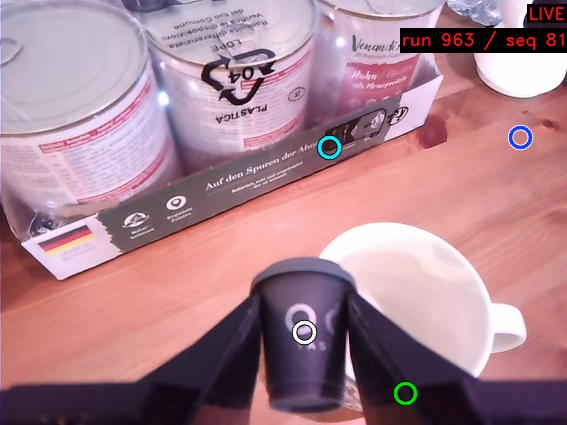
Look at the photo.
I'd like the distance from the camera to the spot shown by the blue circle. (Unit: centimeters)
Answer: 35.0
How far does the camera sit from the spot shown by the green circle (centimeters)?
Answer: 7.7
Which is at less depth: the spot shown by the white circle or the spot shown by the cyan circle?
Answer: spot shown by the white circle
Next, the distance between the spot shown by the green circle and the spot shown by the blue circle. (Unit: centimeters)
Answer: 34.3
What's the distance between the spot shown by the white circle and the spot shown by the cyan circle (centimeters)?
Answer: 20.3
